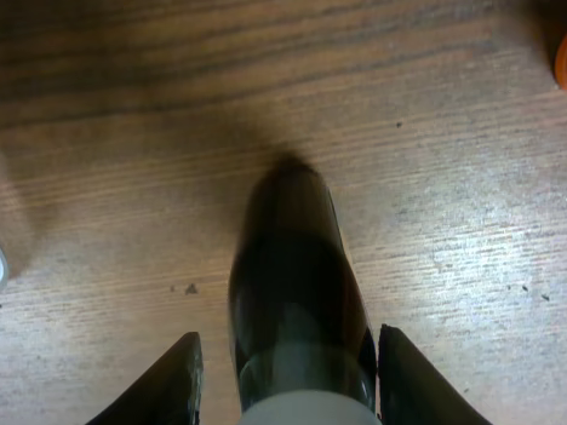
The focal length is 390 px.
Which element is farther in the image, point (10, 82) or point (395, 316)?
point (395, 316)

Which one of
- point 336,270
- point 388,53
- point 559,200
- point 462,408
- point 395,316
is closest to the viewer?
point 462,408

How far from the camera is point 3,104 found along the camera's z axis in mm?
135

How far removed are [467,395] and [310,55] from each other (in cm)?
17.5

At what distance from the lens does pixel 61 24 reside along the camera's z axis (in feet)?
0.408

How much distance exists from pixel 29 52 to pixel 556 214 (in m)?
0.200

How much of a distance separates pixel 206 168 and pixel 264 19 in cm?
5.5

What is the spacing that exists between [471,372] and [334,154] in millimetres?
127

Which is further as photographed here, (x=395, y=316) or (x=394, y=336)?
(x=395, y=316)

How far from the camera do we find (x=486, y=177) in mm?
147

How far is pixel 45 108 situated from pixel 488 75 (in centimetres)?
15.3

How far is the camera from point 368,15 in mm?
124

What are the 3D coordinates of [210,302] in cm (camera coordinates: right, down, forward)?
(-3.2, 3.9, 17.0)

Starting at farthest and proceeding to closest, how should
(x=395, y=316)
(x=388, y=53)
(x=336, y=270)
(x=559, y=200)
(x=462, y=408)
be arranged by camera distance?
(x=395, y=316), (x=559, y=200), (x=388, y=53), (x=336, y=270), (x=462, y=408)

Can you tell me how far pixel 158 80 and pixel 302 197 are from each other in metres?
0.064

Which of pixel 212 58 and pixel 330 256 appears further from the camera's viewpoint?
pixel 212 58

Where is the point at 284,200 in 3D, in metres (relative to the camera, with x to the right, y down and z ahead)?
(0.000, -0.004, 0.116)

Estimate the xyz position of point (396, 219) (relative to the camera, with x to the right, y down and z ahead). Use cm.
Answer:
(4.4, 0.3, 15.4)

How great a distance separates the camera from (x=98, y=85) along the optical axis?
0.434 feet

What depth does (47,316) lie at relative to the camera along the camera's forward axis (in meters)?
0.174

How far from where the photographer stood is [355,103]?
0.135 meters

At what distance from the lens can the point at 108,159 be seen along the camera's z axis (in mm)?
143

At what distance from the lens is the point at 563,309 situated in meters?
0.172
